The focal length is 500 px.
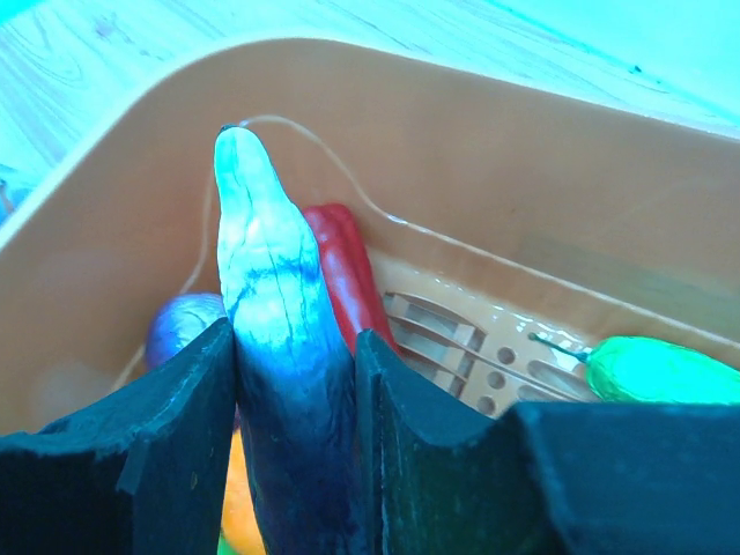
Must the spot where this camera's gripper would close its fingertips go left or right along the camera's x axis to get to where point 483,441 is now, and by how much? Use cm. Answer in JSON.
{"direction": "right", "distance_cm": 3.1}

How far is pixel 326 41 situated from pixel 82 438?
7.14 inches

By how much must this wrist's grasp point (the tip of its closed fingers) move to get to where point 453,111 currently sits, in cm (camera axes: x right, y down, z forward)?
(5.6, -8.5, 5.9)

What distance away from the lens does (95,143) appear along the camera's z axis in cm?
18.1

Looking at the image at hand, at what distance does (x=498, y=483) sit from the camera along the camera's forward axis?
1.44 inches

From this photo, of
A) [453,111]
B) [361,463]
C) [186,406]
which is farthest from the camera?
[453,111]

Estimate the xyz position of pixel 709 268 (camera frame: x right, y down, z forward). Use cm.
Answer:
(14.2, -0.4, 22.4)

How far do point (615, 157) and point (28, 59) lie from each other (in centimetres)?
55.4

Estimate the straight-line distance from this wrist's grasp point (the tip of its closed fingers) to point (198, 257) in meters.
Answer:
0.144

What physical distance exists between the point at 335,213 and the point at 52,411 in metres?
0.169

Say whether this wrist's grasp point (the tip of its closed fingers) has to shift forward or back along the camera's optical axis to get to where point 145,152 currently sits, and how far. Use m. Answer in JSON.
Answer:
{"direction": "forward", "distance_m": 0.055}

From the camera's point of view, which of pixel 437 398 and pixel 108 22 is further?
pixel 108 22

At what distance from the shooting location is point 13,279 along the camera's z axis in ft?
0.548

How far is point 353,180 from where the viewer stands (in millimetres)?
264

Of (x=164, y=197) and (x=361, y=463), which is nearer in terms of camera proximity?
(x=361, y=463)

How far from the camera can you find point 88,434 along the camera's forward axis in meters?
0.065

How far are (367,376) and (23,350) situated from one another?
0.155 metres

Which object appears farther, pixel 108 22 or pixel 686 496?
pixel 108 22

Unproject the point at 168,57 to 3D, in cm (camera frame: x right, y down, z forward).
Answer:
(-19.7, -21.6, 46.3)

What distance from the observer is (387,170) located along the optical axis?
25.0 cm

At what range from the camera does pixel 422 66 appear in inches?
7.64

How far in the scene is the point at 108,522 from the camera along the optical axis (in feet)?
0.182

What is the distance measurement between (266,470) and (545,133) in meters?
0.160

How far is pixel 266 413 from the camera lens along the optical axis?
125 mm

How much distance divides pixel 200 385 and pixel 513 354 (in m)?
0.232

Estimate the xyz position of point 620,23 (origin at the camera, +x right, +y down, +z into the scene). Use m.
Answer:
(0.206, -0.211, 0.431)

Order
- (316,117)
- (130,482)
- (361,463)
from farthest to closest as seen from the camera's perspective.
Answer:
(316,117)
(361,463)
(130,482)
